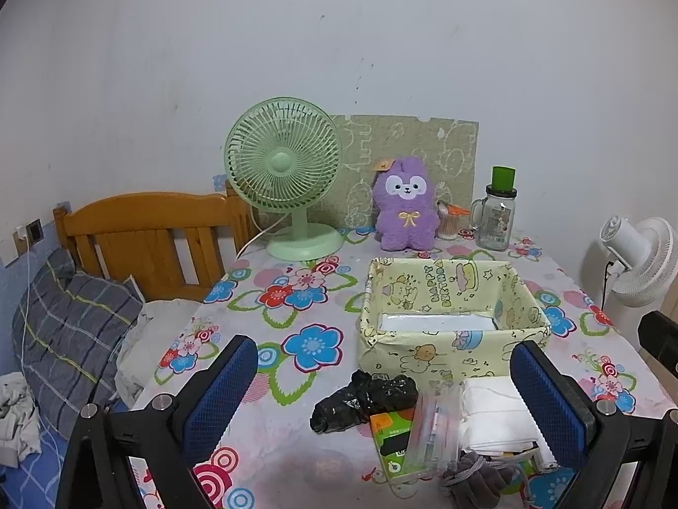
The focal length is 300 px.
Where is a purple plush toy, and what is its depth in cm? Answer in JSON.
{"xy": [404, 202], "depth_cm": 65.1}
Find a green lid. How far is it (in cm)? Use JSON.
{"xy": [503, 179], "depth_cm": 61.5}
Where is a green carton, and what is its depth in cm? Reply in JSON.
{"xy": [388, 435], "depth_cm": 24.6}
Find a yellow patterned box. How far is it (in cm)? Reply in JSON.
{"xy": [451, 318], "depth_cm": 42.9}
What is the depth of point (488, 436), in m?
0.22
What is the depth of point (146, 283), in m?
0.80
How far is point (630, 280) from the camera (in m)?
0.66
